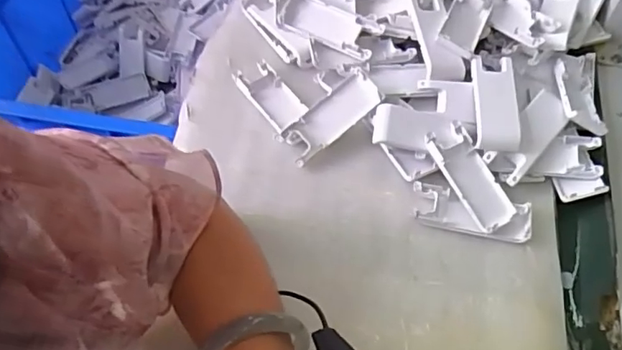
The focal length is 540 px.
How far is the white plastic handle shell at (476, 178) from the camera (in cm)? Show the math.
Edge pixels: (433, 132), (497, 230)
True size ≈ 10.3 cm
Size in the image = sqrt((497 - 433)^2 + (230 - 132)^2) = 117 px
Depth = focal length * true size / size in the image = 540 * 10.3 / 117 = 47.5 cm
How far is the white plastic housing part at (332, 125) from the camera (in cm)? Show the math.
Edge pixels: (296, 162), (380, 92)
True size ≈ 10.2 cm
Size in the image = sqrt((380 - 296)^2 + (162 - 92)^2) = 109 px
Depth = focal length * true size / size in the image = 540 * 10.2 / 109 = 50.5 cm
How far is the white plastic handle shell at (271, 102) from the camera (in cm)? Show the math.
Edge pixels: (236, 71), (287, 129)
True size ≈ 7.6 cm
Size in the image = sqrt((287 - 236)^2 + (129 - 71)^2) = 77 px
Depth = focal length * true size / size in the image = 540 * 7.6 / 77 = 53.3 cm
